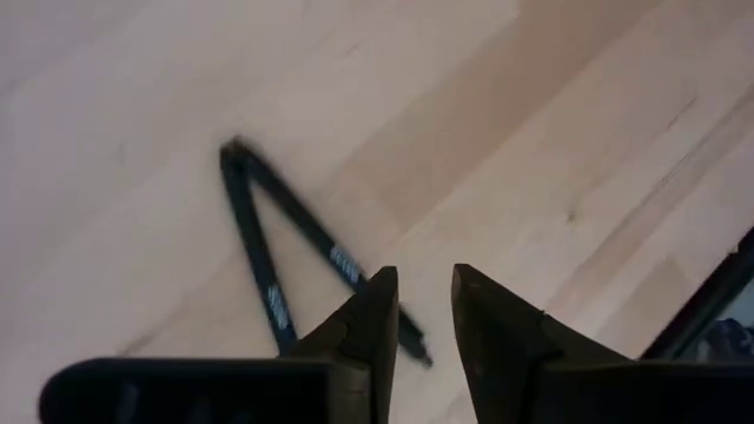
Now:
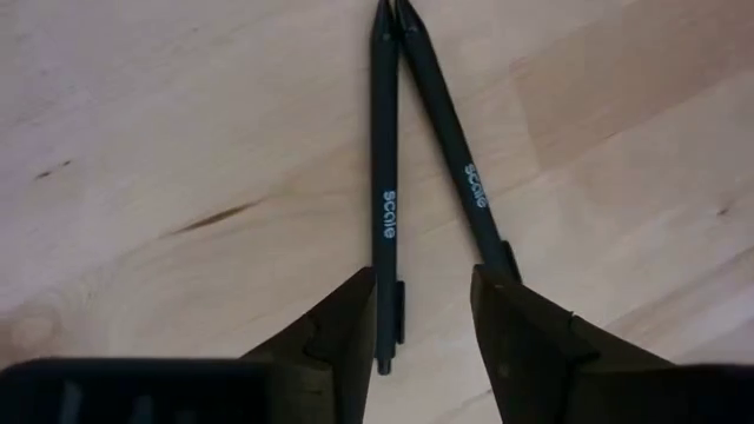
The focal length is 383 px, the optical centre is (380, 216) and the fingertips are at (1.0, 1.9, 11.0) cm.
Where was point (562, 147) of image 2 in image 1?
[415, 206]
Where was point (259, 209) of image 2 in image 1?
[164, 335]
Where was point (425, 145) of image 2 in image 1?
[293, 239]
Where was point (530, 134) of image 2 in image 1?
[383, 204]
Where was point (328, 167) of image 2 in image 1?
[217, 281]
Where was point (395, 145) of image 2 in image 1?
[264, 249]
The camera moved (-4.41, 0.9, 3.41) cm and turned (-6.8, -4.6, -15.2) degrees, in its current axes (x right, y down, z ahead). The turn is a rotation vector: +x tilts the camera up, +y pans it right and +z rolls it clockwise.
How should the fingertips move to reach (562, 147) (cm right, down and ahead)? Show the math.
Same point in image 1: (415, 206)
Lens distortion: small
Corrected for the turn = (415, 206) rotated by (6.8, 4.6, 15.2) degrees = (454, 174)
Parallax in x = 454 - 562 = -108 px
Pixels from centre = 454 - 380 = 74 px
Depth = (focal length * move right - pixels from centre * move ahead) / parallax = (383 * (-4.41) - 74 * 3.41) / (-108) = (-1689.03 - 252.34) / (-108) = -1941.37 / (-108) = 18.0 cm
Right of the camera = (x - centre x) * depth / focal length = (562 - 380) * 18.0 / 383 = 8.6 cm
Down from the camera = (y - centre y) * depth / focal length = (147 - 216) * 18.0 / 383 = -3.2 cm
From the fingertips = (right, down, depth) - fingertips = (8.6, -3.2, 18.0) - (1.0, 1.9, 11.0) = (7.6, -5.1, 7.0) cm
Is that point where the fingertips would close? no
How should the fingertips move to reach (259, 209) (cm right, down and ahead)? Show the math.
Same point in image 1: (164, 335)
Lens distortion: small
Corrected for the turn = (164, 335) rotated by (6.8, 4.6, 15.2) degrees = (190, 231)
Parallax in x = 190 - 259 = -69 px
Pixels from centre = 190 - 380 = -190 px
Depth = (focal length * move right - pixels from centre * move ahead) / parallax = (383 * (-4.41) - (-190) * 3.41) / (-69) = (-1689.03 - (-647.9)) / (-69) = -1041.13 / (-69) = 15.1 cm
Right of the camera = (x - centre x) * depth / focal length = (259 - 380) * 15.1 / 383 = -4.8 cm
Down from the camera = (y - centre y) * depth / focal length = (209 - 216) * 15.1 / 383 = -0.3 cm
From the fingertips = (right, down, depth) - fingertips = (-4.8, -0.3, 15.1) - (1.0, 1.9, 11.0) = (-5.8, -2.2, 4.1) cm
Is that point where the fingertips would close? no
